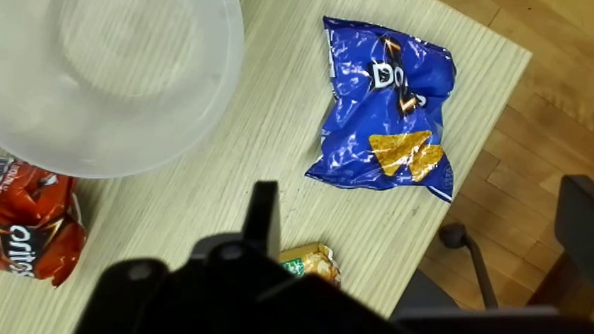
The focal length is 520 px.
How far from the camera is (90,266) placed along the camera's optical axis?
0.481 meters

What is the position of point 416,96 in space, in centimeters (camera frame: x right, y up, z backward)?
(10.1, 6.0, -43.1)

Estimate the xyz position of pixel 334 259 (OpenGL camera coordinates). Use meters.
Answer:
(0.035, -0.087, -0.490)

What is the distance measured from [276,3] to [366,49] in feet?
0.283

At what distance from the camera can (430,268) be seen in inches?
58.75

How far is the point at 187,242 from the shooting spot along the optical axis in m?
0.479

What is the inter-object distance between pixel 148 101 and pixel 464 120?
0.279 metres

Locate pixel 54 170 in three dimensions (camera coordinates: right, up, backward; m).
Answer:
(-0.166, -0.002, -0.365)

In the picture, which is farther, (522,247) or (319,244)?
(522,247)

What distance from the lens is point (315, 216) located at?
0.478 metres

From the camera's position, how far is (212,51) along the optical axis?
41.0cm

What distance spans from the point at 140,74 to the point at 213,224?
145mm

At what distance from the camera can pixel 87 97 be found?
0.434 metres

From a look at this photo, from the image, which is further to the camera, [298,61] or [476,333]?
[298,61]

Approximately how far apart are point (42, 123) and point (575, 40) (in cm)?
123.6

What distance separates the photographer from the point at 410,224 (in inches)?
19.09

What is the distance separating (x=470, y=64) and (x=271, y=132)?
0.610 ft

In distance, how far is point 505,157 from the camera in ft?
4.406

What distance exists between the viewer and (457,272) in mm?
1499

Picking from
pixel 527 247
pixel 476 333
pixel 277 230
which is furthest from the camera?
pixel 527 247

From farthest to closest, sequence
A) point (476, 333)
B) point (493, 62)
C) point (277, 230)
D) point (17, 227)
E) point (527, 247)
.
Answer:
1. point (527, 247)
2. point (493, 62)
3. point (17, 227)
4. point (277, 230)
5. point (476, 333)

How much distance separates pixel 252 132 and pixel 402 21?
162mm

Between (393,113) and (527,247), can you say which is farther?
(527,247)
